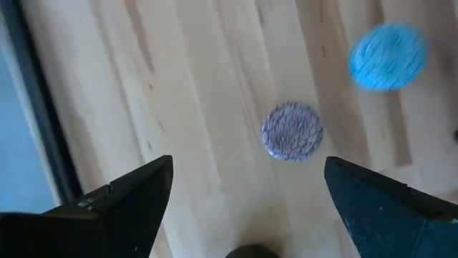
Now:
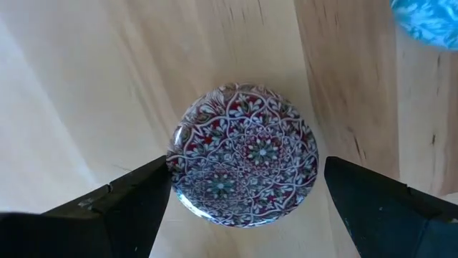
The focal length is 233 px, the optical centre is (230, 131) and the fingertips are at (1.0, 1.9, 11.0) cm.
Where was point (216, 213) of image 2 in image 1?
[280, 151]
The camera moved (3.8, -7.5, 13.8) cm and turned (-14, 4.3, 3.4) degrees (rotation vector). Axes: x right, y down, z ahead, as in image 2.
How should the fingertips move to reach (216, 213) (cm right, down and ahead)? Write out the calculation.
Same point in image 1: (280, 151)
Lens distortion: small
Corrected for the turn = (280, 151) rotated by (14, -4.3, -3.4) degrees = (262, 91)
Shift in y = 91 − 213 = -122 px
Pixels from centre = 91 − 131 = -40 px
Depth = (focal length × move down − pixels from centre × move ahead) / shift = (233 × (-7.5) − (-40) × 13.8) / (-122) = (-1747.5 − (-552)) / (-122) = -1195.5 / (-122) = 9.8 cm
Right of the camera = (x − centre x) × depth / focal length = (216 − 230) × 9.8 / 233 = -0.6 cm
Down from the camera = (y − centre y) × depth / focal length = (213 − 131) × 9.8 / 233 = 3.4 cm
From the fingertips = (right, down, depth) − fingertips = (-0.6, 3.4, 9.8) − (1.0, 1.9, 11.0) = (-1.6, 1.5, -1.2) cm
Would the fingertips close on that exact spot? maybe
